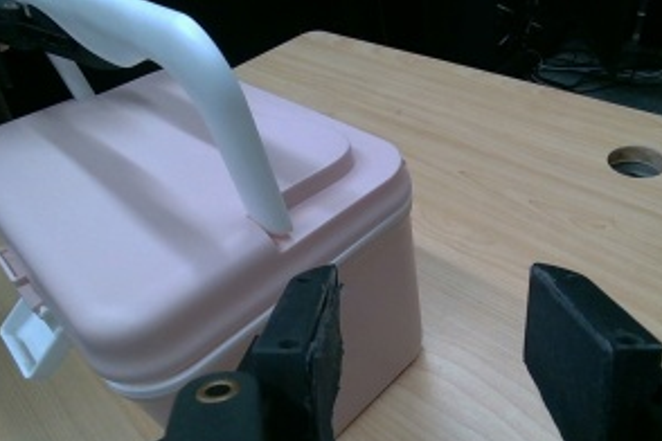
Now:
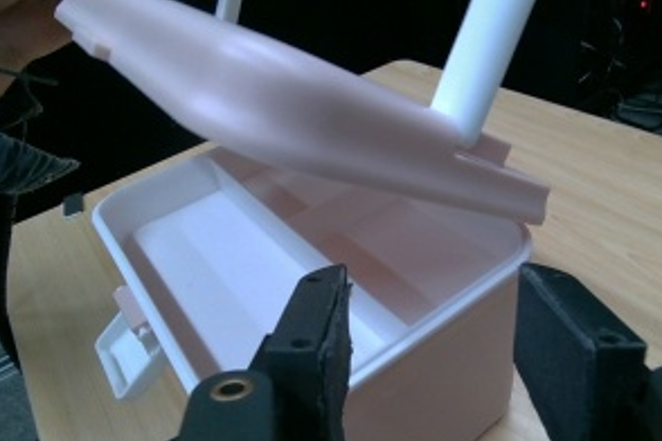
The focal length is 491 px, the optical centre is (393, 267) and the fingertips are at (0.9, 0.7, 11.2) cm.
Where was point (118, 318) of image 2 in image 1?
[19, 304]
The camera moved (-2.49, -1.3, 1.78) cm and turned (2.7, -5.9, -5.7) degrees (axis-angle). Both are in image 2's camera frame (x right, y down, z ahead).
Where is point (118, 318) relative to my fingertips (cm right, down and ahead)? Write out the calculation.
In image 1: (19, 304)
Lens distortion: small
Without the rotation = (19, 304) rotated by (-2.7, 5.9, 5.7) degrees = (90, 291)
Shift in x = 90 − 118 = -28 px
Pixels from centre = 90 − 393 = -303 px
Depth = (focal length × move right − pixels from centre × move ahead) ÷ shift = (491 × (-2.49) − (-303) × 1.78) ÷ (-28) = (-1222.59 − (-539.34)) ÷ (-28) = -683.25 ÷ (-28) = 24.4 cm
Right of the camera = (x − centre x) × depth ÷ focal length = (118 − 393) × 24.4 ÷ 491 = -13.7 cm
Down from the camera = (y − centre y) × depth ÷ focal length = (318 − 267) × 24.4 ÷ 491 = 2.5 cm
From the fingertips = (right, down, depth) − fingertips = (-13.7, 2.5, 24.4) − (0.9, 0.7, 11.2) = (-14.6, 1.8, 13.2) cm
Would the fingertips close on that exact spot? no
